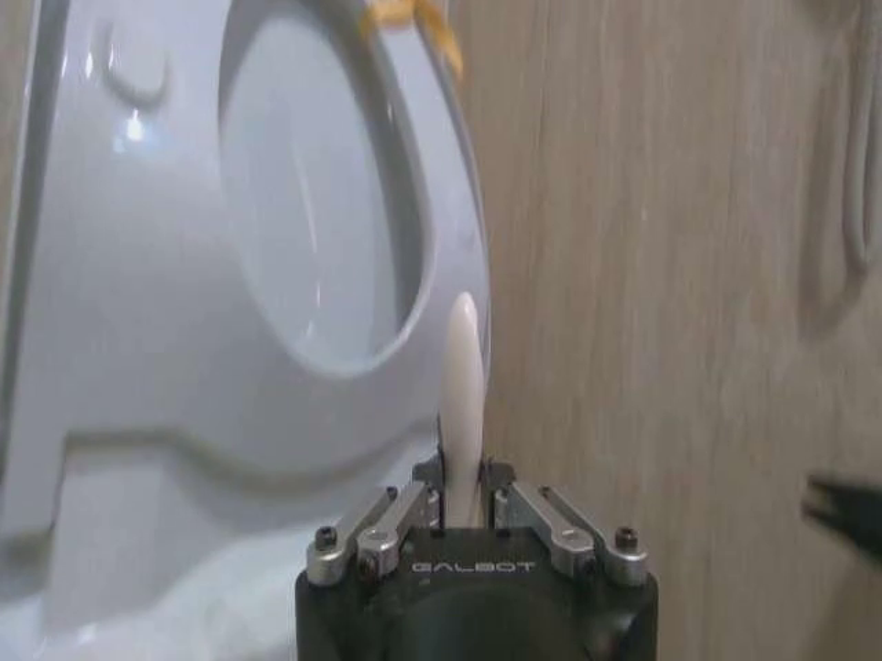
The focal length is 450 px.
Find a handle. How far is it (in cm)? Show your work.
Position in the image: (465, 391)
Edges: (440, 409), (484, 409)
Span in the image = 484 - 440 = 44 px
Real span: about 2.1 cm
Depth = focal length * real span / span in the image = 450 * 2.1 / 44 = 21.5 cm
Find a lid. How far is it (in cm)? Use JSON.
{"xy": [152, 317], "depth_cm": 24.4}
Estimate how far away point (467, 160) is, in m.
0.508
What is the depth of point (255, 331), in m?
0.288
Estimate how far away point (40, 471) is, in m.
0.230
